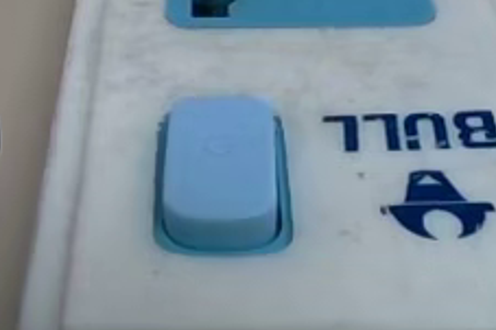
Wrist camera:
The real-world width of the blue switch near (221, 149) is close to 0.4in.
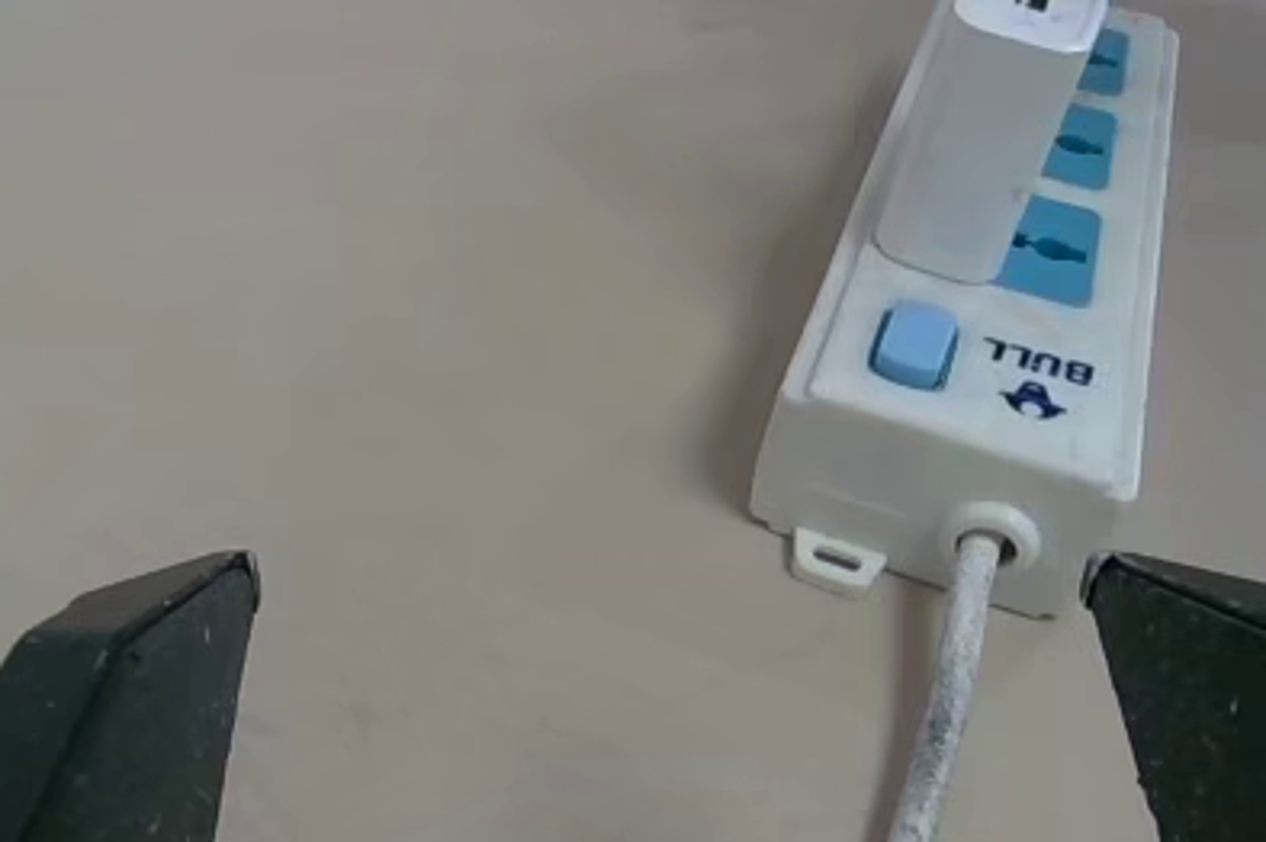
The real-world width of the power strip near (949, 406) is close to 2.2in.
